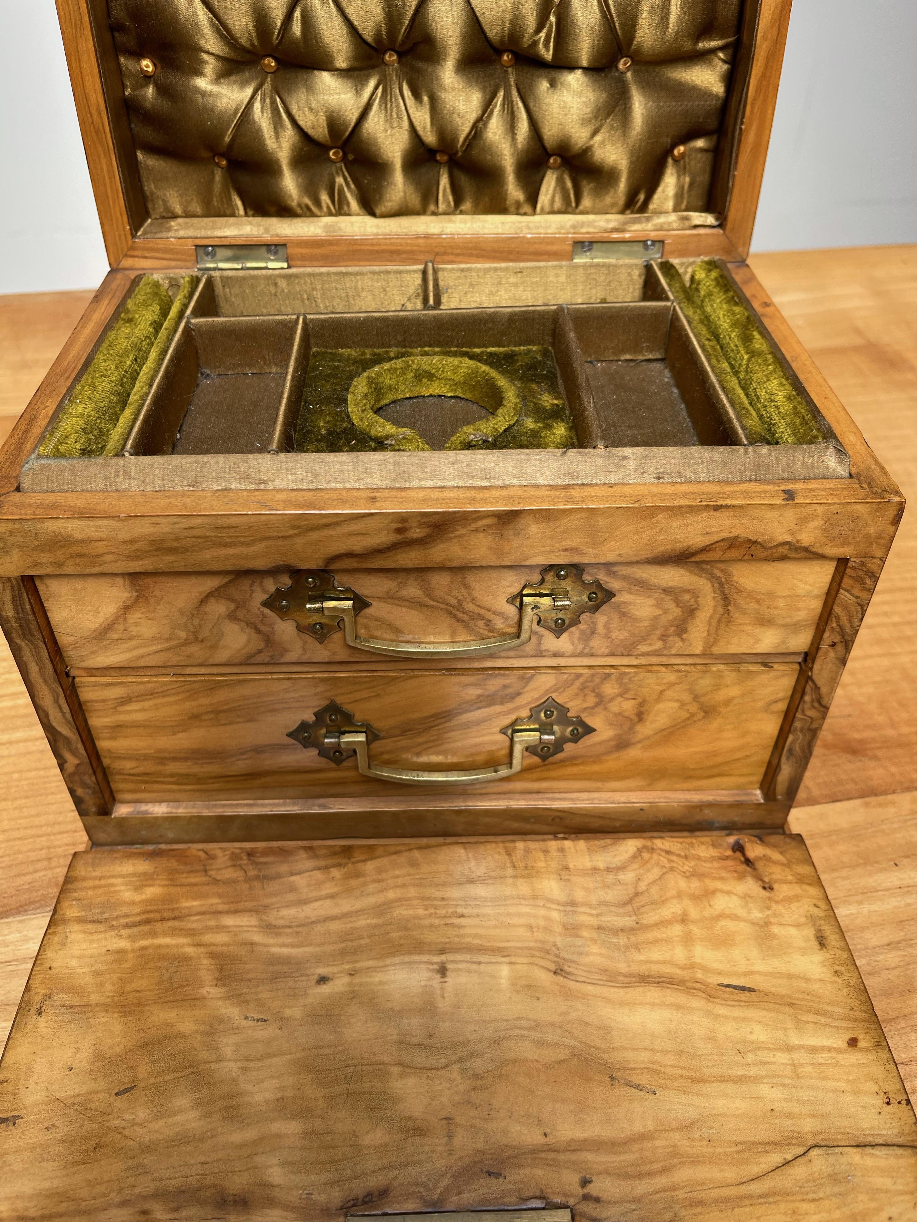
The estimated depth of the green velvet ring holder from the camera is 0.486 meters.
The real-world length of the brass drawer handle at 347,604 comes to approximately 0.101 meters.
In the real world, the longest dimension of the wooden drawer at 435,615 is about 0.227 meters.
From where the picture was taken, the wooden drawer at 435,615 is about 0.409 meters away.
The real-world length of the green velvet ring holder comes to approximately 0.060 meters.
